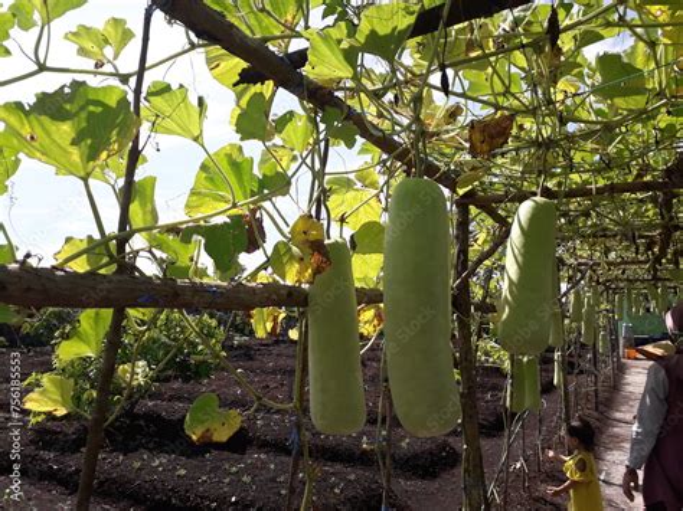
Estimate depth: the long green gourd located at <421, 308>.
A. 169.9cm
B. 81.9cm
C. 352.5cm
A
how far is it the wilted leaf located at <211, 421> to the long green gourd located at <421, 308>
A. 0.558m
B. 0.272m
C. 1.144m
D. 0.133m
A
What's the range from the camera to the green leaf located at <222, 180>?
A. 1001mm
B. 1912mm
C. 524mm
B
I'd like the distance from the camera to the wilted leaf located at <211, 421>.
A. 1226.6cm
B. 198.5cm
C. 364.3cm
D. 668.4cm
B
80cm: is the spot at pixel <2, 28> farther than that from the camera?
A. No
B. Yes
B
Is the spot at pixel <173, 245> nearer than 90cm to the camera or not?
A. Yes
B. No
B
